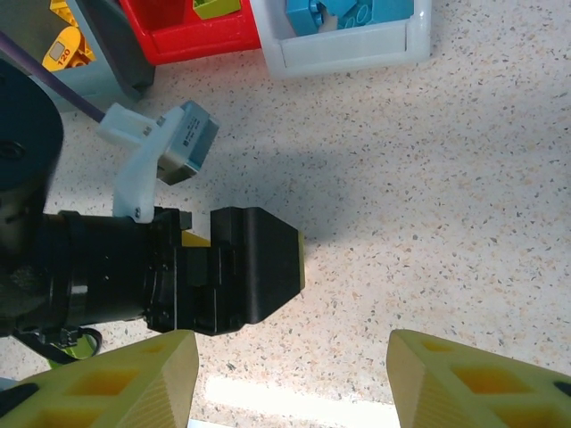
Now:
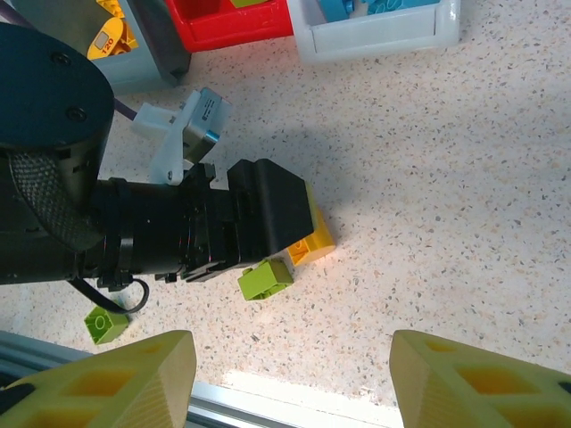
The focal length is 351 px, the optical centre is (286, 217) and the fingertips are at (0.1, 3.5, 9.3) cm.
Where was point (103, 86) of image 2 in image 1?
[50, 116]
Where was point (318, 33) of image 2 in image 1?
[287, 47]
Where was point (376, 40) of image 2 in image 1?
[348, 55]
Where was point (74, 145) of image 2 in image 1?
[6, 193]
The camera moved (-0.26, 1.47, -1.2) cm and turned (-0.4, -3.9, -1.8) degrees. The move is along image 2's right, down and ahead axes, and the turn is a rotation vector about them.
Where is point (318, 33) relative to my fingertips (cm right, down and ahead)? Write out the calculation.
In image 1: (287, 47)
Lens distortion: small
With the camera's turn undone = (287, 47) rotated by (0.4, 3.9, 1.8) degrees = (316, 44)
Parallax in y = 44 - 33 = 11 px
Pixels from centre = 44 - 217 = -173 px
Depth = (focal length * move down - pixels from centre * move ahead) / parallax = (351 * 1.47 - (-173) * (-1.2)) / 11 = (515.97 - 207.6) / 11 = 308.37 / 11 = 28.0 cm
Right of the camera ~ 2.5 cm
Down from the camera ~ -14.9 cm
From the fingertips = (right, down, depth) - fingertips = (2.5, -14.9, 28.0) - (0.1, 3.5, 9.3) = (2.4, -18.4, 18.7) cm
Between the fingers? no
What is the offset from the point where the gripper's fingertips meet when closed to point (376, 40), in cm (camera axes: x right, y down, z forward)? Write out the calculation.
In image 1: (348, 55)
Lens distortion: small
With the camera's turn undone = (348, 55) rotated by (0.4, 3.9, 1.8) degrees = (378, 52)
Parallax in y = 52 - 40 = 12 px
Pixels from centre = 52 - 217 = -165 px
Depth = (focal length * move down - pixels from centre * move ahead) / parallax = (351 * 1.47 - (-165) * (-1.2)) / 12 = (515.97 - 198) / 12 = 317.97 / 12 = 26.5 cm
Right of the camera ~ 6.9 cm
Down from the camera ~ -13.5 cm
From the fingertips = (right, down, depth) - fingertips = (6.9, -13.5, 26.5) - (0.1, 3.5, 9.3) = (6.8, -17.0, 17.2) cm
Between the fingers? no
